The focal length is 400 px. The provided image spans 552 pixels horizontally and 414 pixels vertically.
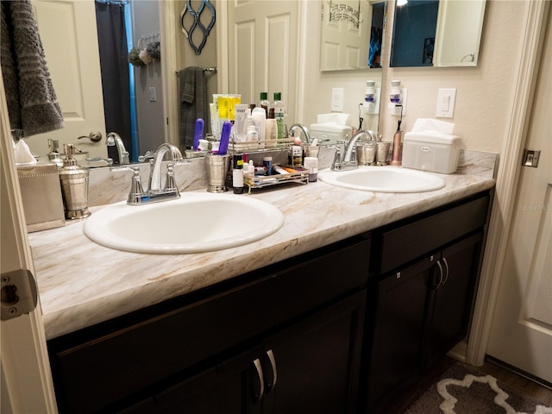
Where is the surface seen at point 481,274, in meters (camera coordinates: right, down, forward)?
(0.90, 0.30, 1.78)

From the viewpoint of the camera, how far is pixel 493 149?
166cm

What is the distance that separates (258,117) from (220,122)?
0.47 ft

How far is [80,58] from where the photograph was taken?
3.47ft

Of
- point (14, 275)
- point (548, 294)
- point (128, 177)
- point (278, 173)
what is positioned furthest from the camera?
point (548, 294)

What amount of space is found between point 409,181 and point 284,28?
82 centimetres

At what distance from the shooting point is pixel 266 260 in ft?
2.81

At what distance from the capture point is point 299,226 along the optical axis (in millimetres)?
1007

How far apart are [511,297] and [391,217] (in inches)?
37.8

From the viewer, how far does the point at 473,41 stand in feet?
5.38

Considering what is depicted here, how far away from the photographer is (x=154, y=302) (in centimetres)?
70

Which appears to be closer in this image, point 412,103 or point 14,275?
point 14,275

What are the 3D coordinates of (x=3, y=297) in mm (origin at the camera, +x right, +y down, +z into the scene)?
(-294, 97, 436)

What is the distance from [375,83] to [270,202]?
40.4 inches

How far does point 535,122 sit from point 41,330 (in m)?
1.75

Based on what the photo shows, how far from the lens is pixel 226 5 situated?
1.39 metres

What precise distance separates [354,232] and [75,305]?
0.69 metres

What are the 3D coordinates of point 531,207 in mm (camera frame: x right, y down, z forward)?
(1037, 2, 1640)

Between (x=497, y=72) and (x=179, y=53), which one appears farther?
(x=497, y=72)

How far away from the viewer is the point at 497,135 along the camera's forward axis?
1645mm

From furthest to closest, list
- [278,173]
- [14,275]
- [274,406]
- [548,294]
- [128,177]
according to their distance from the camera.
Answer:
1. [548,294]
2. [278,173]
3. [128,177]
4. [274,406]
5. [14,275]

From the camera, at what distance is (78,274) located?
715 millimetres

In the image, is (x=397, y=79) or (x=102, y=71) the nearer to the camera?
(x=102, y=71)
